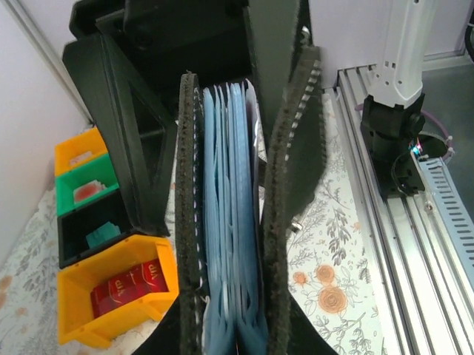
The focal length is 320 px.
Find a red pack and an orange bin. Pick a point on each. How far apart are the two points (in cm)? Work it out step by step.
Red pack: at (140, 281), depth ≈ 54.3 cm
Orange bin: at (138, 249), depth ≈ 54.2 cm
Offset in the image plane ≈ 5.5 cm
Depth offset = 54.3 − 54.2 = 0.1 cm
Straight-line distance = √(offset in the image plane² + depth offset²) = √(5.5² + 0.1²) = 5.5 cm
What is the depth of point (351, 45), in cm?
77.2
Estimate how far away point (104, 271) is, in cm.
54.3
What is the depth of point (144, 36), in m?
0.133
